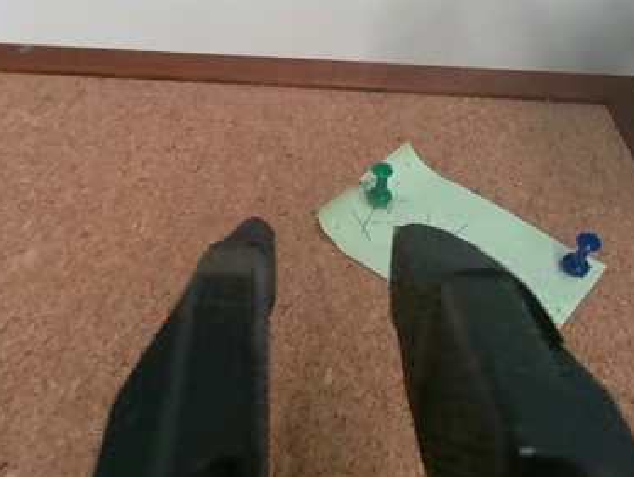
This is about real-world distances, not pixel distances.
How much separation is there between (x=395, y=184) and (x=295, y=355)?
76 millimetres

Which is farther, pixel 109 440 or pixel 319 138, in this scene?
pixel 319 138

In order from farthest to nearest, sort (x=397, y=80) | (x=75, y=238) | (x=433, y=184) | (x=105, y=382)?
1. (x=397, y=80)
2. (x=433, y=184)
3. (x=75, y=238)
4. (x=105, y=382)

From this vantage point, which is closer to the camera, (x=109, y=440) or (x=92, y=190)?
(x=109, y=440)

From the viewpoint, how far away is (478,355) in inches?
2.75

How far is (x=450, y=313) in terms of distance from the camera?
0.077 m

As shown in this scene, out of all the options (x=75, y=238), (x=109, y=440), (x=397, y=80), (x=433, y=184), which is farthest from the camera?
(x=397, y=80)

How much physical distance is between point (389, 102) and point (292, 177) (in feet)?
0.193

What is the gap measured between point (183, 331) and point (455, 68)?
228 millimetres

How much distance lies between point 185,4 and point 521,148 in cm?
18.1

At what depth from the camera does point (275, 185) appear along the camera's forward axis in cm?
22.2

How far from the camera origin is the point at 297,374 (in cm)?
17.4

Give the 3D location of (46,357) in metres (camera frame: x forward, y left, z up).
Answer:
(0.171, 0.070, -0.031)

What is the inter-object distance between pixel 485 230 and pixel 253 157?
0.081 m

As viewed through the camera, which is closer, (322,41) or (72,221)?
(72,221)

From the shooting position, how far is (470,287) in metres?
0.079

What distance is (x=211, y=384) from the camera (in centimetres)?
6.7

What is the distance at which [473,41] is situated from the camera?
313 mm

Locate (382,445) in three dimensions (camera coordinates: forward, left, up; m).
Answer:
(0.162, -0.015, -0.049)

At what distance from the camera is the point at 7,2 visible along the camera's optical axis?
315 mm

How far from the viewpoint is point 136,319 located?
181mm

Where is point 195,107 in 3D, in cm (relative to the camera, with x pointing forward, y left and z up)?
(24.9, 4.6, 4.9)

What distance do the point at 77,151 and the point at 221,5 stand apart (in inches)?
5.30
